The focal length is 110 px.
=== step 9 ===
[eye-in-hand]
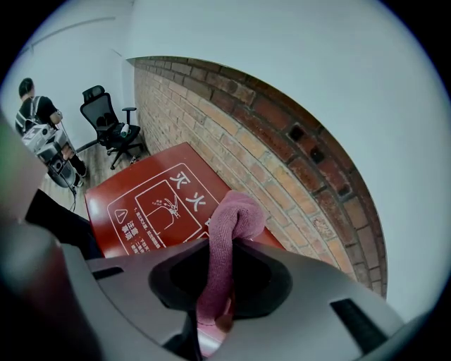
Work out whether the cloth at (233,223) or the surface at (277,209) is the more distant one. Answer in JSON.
{"result": "surface at (277,209)"}
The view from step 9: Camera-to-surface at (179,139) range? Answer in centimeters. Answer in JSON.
{"result_cm": 64.5}
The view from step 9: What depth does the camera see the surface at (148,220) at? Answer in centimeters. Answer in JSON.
{"result_cm": 10.6}
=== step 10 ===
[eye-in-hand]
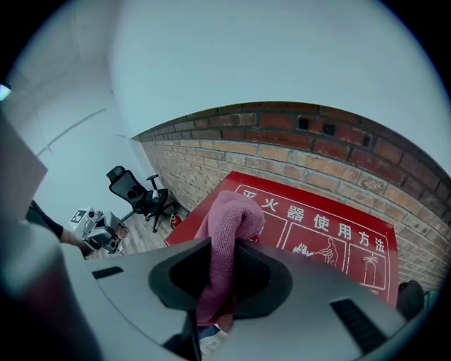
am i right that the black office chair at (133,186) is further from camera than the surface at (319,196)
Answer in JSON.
{"result": true}
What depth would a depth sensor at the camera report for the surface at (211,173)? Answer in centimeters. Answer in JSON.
{"result_cm": 68.9}
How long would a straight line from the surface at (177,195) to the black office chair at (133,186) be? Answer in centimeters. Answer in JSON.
{"result_cm": 72.7}
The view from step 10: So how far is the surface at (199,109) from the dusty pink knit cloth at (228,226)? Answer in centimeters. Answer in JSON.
{"result_cm": 34.5}
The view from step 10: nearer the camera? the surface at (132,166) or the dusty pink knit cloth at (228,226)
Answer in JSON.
{"result": "dusty pink knit cloth at (228,226)"}
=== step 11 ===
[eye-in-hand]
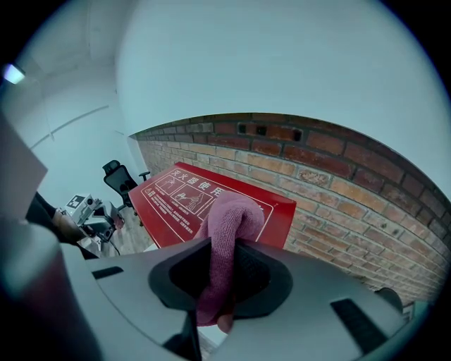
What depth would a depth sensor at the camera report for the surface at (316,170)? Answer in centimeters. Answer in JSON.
{"result_cm": 27.6}
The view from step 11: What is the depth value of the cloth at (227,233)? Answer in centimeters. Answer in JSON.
{"result_cm": 8.8}
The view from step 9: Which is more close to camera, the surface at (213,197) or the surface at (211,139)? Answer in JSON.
{"result": "surface at (213,197)"}
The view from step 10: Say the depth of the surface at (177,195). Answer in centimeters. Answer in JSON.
{"result_cm": 167.4}
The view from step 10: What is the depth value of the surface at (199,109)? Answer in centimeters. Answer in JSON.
{"result_cm": 28.8}
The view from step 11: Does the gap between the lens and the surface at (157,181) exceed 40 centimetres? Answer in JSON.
{"result": false}
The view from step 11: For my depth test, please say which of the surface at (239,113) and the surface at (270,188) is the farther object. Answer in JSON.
{"result": "surface at (270,188)"}
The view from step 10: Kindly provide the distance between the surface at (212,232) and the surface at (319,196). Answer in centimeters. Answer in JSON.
{"result_cm": 17.7}
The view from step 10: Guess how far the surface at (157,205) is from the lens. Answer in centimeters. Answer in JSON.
{"result_cm": 140.6}
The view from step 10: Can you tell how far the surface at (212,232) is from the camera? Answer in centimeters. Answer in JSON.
{"result_cm": 9.4}
